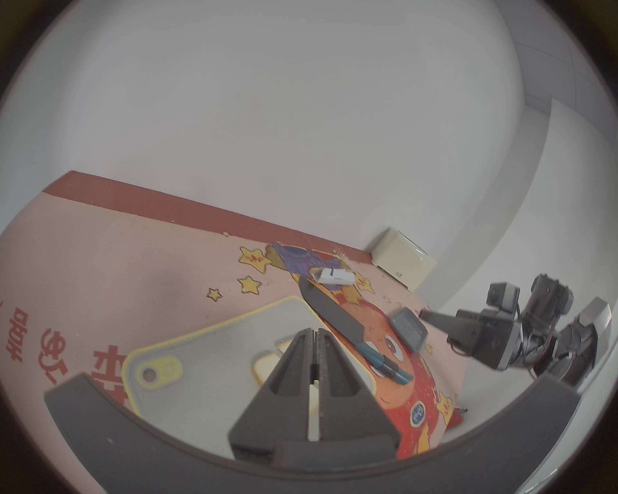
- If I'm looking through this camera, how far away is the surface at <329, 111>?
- The depth is 29 cm.
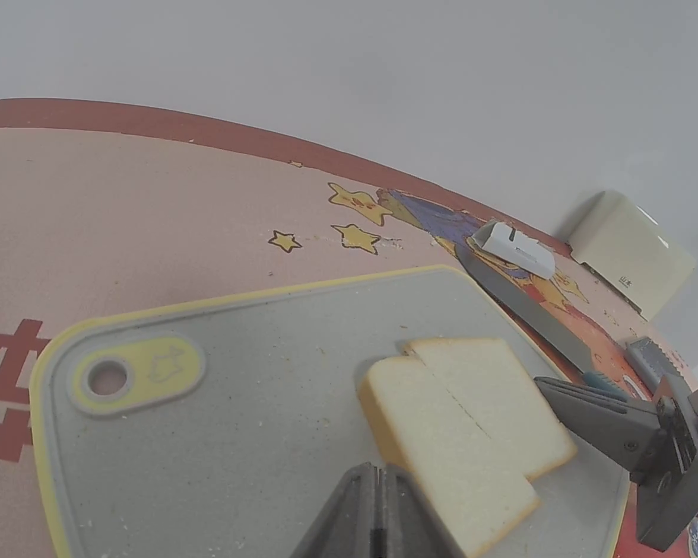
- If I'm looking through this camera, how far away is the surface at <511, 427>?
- The depth is 11 cm.
